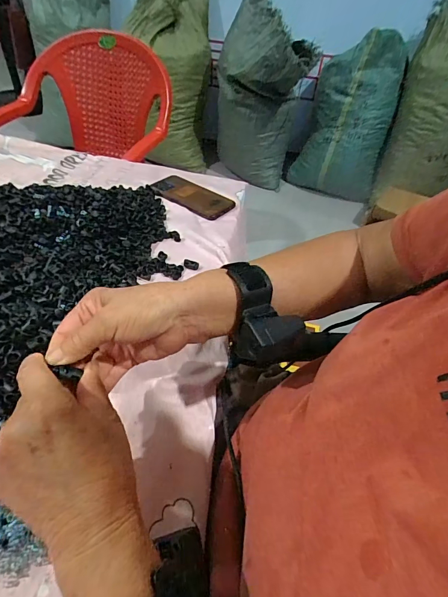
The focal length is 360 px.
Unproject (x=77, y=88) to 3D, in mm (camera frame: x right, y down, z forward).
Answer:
(-428, -613, 1056)

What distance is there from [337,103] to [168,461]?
1735 mm

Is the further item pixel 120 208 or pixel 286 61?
pixel 286 61

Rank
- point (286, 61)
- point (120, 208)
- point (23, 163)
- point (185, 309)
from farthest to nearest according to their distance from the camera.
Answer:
point (286, 61)
point (23, 163)
point (120, 208)
point (185, 309)

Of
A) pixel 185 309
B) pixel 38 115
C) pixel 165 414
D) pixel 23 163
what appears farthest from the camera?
pixel 38 115

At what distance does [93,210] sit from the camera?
0.571 m

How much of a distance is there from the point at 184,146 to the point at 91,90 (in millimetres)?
818

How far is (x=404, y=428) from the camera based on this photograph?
21.8cm

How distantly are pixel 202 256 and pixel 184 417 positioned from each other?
0.265m

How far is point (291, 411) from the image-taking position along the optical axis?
295 millimetres

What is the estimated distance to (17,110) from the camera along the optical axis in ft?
3.495

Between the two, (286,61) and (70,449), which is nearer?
(70,449)

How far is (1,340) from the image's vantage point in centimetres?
37.3

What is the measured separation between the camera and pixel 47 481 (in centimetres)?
21.6

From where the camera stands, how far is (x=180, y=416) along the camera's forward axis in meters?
0.377

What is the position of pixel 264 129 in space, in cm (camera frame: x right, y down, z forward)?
(18.7, -79.1, 169.3)

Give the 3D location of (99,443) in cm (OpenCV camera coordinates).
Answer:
(-8.0, 9.4, 23.3)

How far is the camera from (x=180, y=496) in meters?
0.332

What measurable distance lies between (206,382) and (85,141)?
3.508ft

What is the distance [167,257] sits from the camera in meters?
0.553

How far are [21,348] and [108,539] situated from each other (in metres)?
0.237

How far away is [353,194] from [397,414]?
5.665 ft

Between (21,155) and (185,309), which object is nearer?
(185,309)
